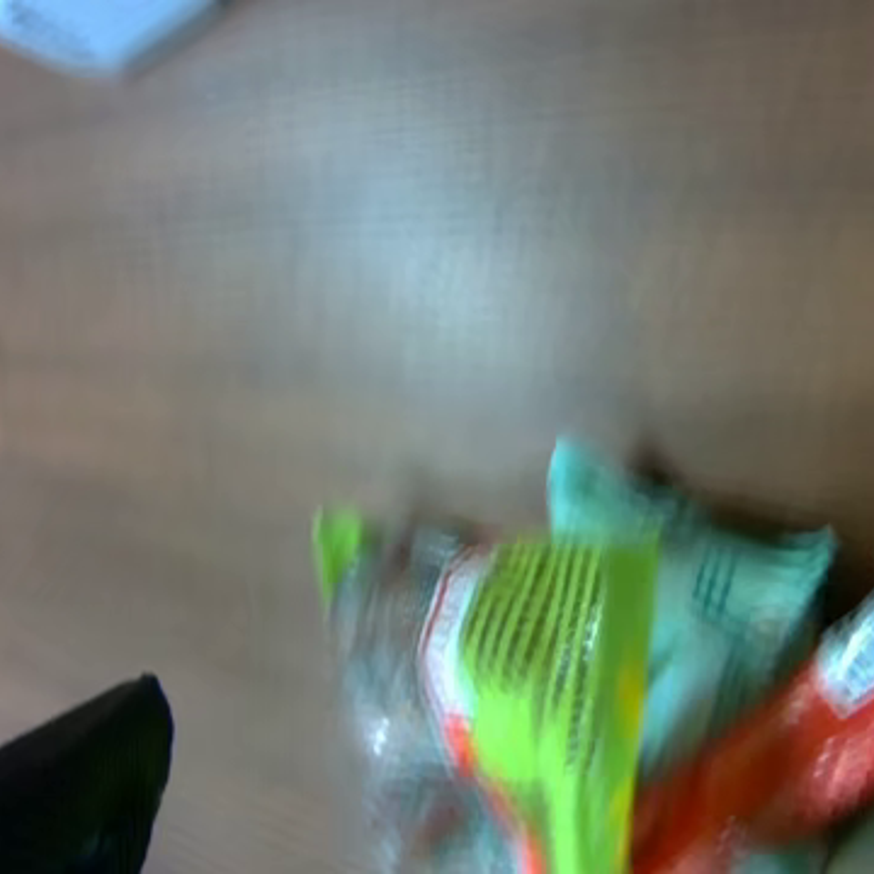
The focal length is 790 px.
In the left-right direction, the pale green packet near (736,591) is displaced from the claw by 0.045 m to the right.
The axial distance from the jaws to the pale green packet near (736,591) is 0.084 m.
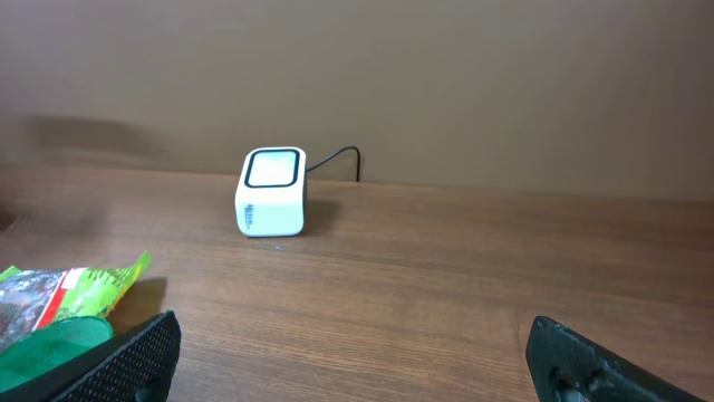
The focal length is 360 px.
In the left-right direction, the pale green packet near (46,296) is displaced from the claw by 0.292 m to the left.
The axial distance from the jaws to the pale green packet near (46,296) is 0.197 m.
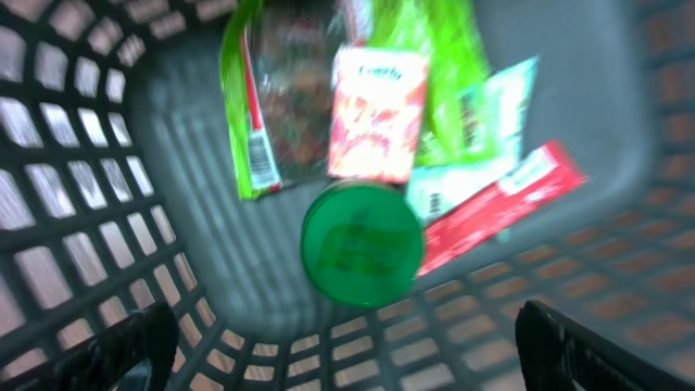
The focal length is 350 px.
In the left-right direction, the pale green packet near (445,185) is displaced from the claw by 0.067 m to the right.
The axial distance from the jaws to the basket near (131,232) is 0.104 m.
